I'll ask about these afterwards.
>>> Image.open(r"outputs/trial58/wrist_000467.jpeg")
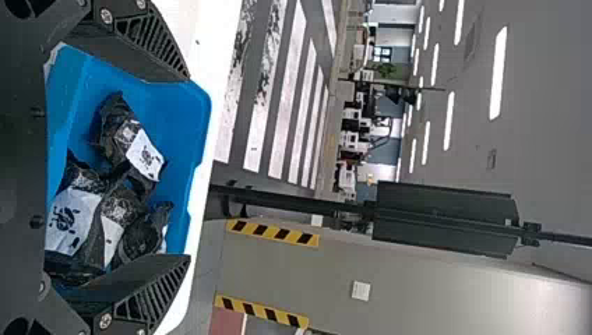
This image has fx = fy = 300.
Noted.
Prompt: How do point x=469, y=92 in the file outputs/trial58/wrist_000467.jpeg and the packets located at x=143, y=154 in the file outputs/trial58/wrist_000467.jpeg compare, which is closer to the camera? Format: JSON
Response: {"estimate": "packets located at x=143, y=154 in the file outputs/trial58/wrist_000467.jpeg"}

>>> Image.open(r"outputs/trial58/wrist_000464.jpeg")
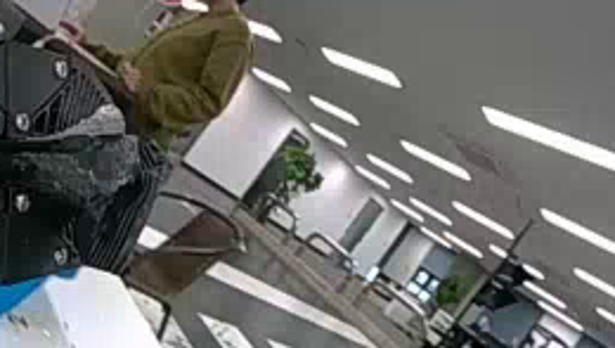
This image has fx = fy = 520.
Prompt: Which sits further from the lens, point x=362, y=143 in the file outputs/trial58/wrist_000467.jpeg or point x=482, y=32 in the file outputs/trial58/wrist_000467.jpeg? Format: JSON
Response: {"estimate": "point x=362, y=143 in the file outputs/trial58/wrist_000467.jpeg"}

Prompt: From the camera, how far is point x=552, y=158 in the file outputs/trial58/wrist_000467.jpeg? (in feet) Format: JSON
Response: {"estimate_ft": 8.9}

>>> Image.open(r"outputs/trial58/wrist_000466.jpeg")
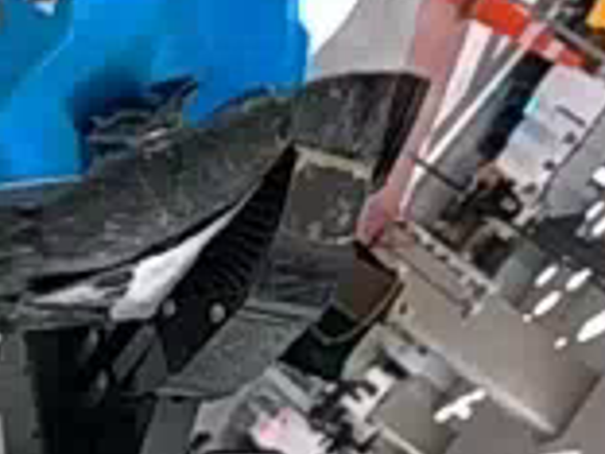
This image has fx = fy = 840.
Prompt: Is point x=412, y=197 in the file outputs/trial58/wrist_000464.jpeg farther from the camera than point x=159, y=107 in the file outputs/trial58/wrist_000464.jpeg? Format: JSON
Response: {"estimate": true}

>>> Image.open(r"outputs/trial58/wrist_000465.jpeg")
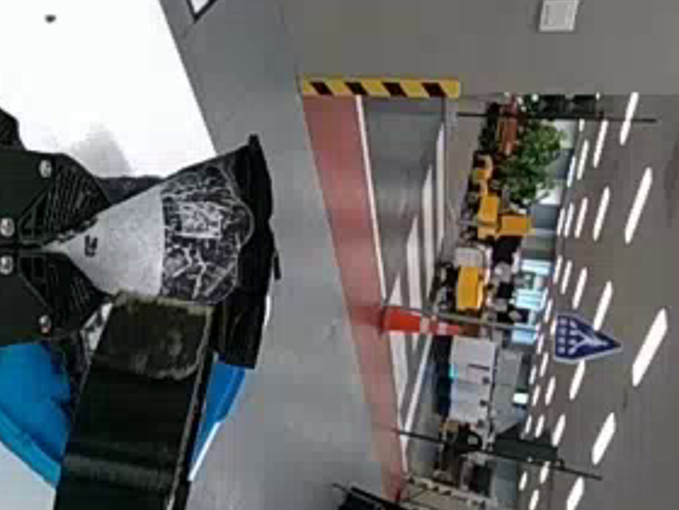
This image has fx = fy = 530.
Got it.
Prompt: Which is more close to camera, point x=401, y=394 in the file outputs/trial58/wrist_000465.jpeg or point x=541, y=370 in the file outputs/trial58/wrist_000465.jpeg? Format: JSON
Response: {"estimate": "point x=401, y=394 in the file outputs/trial58/wrist_000465.jpeg"}

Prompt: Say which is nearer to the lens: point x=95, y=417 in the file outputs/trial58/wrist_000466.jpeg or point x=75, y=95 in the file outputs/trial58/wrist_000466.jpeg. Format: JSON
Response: {"estimate": "point x=95, y=417 in the file outputs/trial58/wrist_000466.jpeg"}

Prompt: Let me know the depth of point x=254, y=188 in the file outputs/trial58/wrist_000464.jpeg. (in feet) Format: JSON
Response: {"estimate_ft": 23.6}

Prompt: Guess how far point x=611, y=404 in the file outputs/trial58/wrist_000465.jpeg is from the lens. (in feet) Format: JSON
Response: {"estimate_ft": 21.9}

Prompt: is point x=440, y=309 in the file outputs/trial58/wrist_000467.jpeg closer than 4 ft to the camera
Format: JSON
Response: {"estimate": false}

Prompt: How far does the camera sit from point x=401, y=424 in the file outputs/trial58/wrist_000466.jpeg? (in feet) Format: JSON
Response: {"estimate_ft": 25.4}

